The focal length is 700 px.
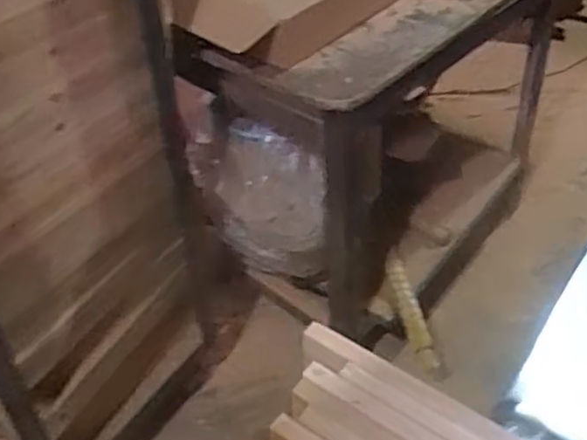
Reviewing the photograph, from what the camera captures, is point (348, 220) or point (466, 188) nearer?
point (348, 220)

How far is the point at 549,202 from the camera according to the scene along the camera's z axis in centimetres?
203.6

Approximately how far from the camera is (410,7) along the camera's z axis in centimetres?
124.3

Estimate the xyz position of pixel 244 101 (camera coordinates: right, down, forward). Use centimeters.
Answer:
(-9.2, -22.5, 131.4)

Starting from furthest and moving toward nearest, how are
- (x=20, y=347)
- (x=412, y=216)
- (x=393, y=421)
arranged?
(x=412, y=216), (x=20, y=347), (x=393, y=421)

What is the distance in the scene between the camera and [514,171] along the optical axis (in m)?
1.68

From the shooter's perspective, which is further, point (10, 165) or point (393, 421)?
point (10, 165)

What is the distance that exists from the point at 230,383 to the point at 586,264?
3.269ft

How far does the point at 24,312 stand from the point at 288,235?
0.49 m

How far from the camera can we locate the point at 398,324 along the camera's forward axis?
4.822ft

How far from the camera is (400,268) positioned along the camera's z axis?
1.51 meters

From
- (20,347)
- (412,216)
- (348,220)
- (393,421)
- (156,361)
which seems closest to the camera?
(393,421)

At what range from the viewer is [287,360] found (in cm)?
165.3

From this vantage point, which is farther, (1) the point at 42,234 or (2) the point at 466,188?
(2) the point at 466,188

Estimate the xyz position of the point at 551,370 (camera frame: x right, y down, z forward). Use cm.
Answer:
(25.3, 14.6, 69.2)

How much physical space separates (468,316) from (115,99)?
1095 millimetres

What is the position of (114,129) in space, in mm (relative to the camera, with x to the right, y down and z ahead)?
(-273, -140, 1076)

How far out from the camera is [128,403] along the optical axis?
1.37m

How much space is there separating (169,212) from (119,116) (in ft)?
0.89

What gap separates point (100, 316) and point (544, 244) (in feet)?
4.44

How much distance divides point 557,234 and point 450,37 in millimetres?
1053

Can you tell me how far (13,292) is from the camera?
1.03 metres

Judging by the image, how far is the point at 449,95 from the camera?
2.47 meters
